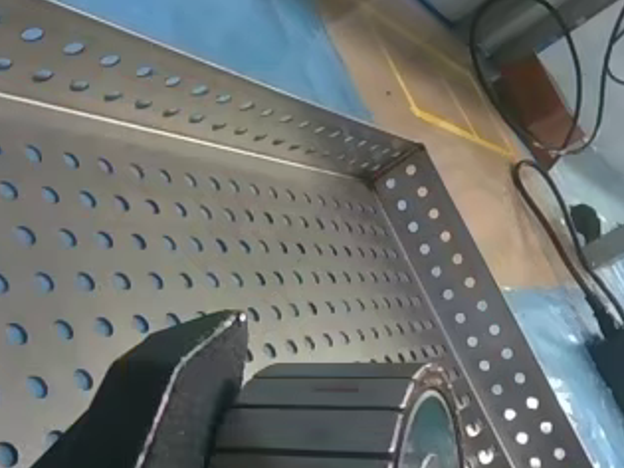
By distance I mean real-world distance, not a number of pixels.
The segment joining the point at x=601, y=280 and the point at x=494, y=110 has a length of 24.4 centimetres.
The range from the camera to the point at x=494, y=110 is 94.7 centimetres.
A straight line from the point at x=212, y=288 to the point at x=577, y=451 would be 23.9 centimetres long.
A straight line from the point at x=117, y=268 to the point at x=276, y=344 would be 7.1 centimetres long.
For the point at x=577, y=451 versus the point at x=276, y=344, the deeper object is the point at x=577, y=451.
